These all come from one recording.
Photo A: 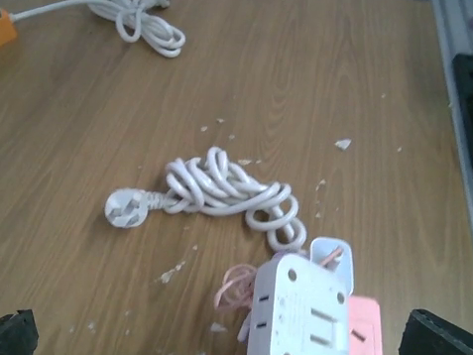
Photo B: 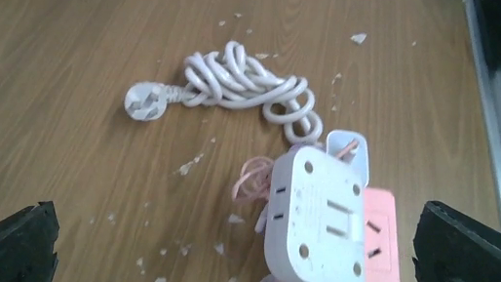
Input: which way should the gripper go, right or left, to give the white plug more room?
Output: right
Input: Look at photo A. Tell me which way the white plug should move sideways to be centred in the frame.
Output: right
